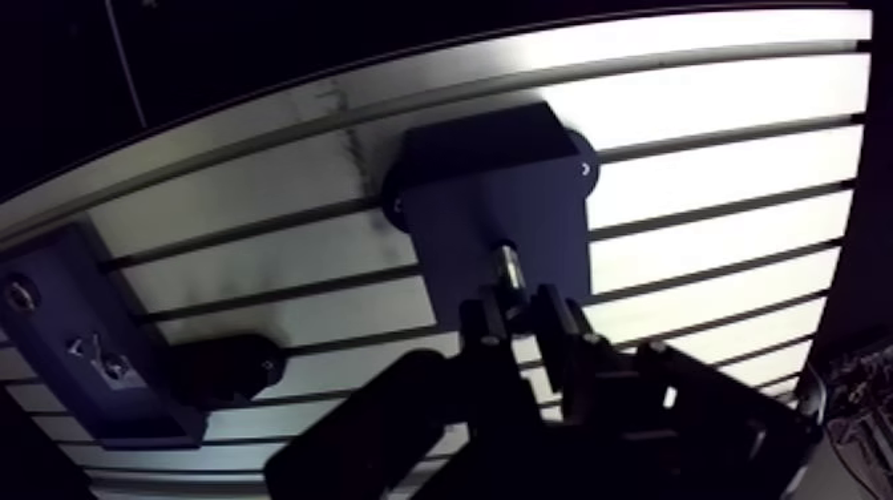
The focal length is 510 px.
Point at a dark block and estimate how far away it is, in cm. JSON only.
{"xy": [495, 186], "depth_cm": 19.9}
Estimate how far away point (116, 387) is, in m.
0.372
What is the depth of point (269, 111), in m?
0.251
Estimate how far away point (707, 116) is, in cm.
24.8
